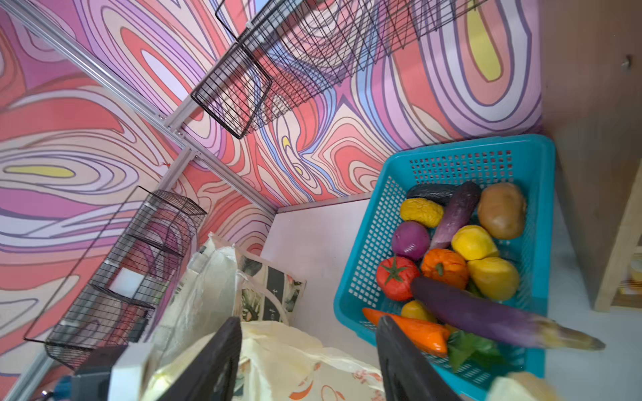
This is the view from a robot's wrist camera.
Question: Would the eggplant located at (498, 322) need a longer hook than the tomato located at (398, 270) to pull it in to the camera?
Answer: no

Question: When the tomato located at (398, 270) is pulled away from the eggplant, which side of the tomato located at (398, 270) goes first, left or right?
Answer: left

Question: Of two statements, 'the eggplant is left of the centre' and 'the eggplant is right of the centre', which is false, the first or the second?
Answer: the first

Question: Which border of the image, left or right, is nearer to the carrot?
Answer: right

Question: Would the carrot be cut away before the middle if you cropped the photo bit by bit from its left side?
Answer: no

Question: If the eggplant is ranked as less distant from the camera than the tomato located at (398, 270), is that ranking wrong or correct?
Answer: correct

